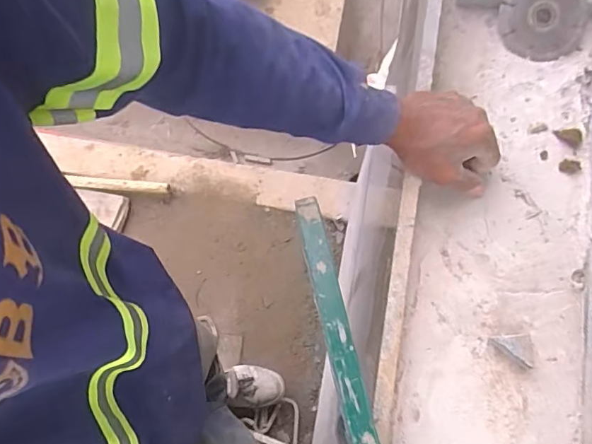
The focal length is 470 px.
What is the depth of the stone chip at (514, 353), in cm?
47.2
